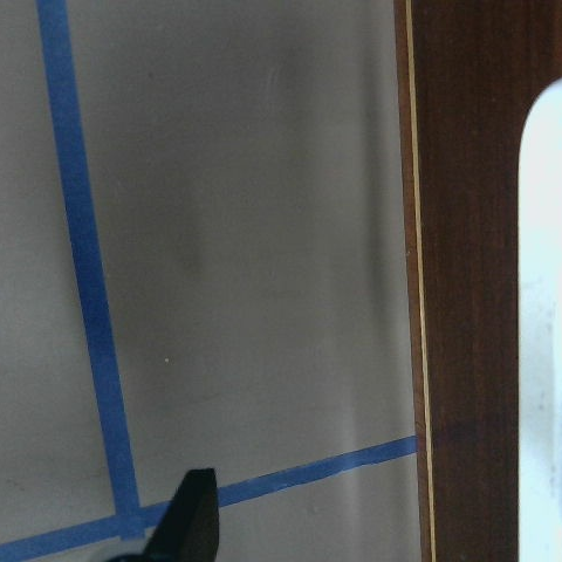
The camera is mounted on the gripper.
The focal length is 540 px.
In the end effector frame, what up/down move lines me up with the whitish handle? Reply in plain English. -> About 97 millimeters up.
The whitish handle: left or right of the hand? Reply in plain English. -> Right!
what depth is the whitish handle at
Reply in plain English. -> 119 millimeters from the camera.
